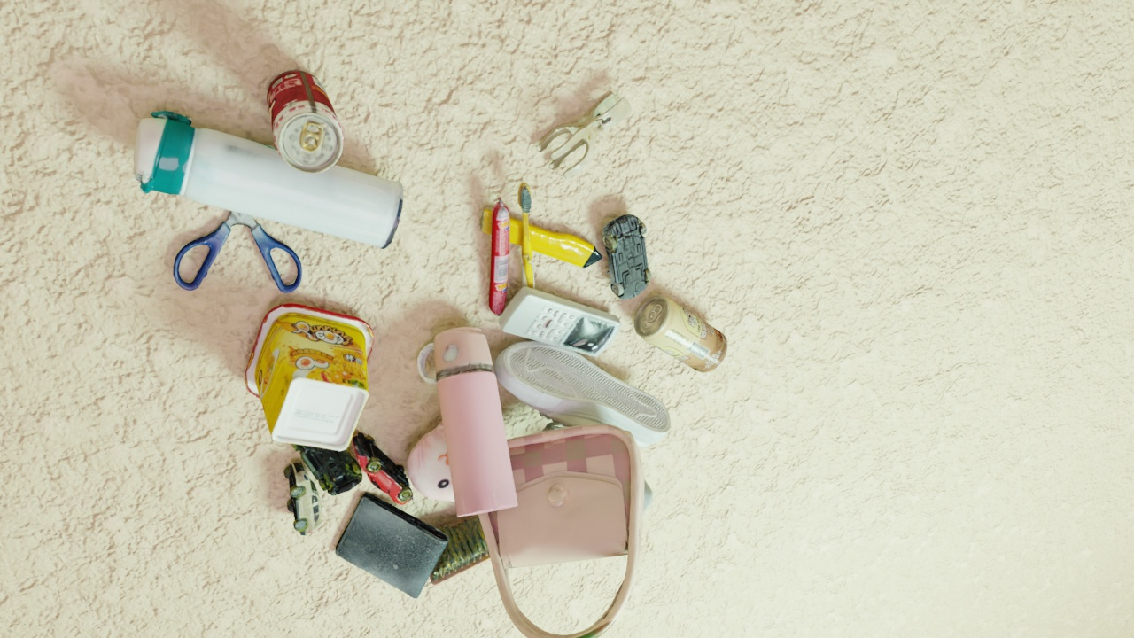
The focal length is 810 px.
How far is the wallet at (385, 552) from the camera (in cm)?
99.6
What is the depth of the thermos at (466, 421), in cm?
87.9
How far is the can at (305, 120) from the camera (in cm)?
68.5
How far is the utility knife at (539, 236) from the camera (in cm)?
88.7
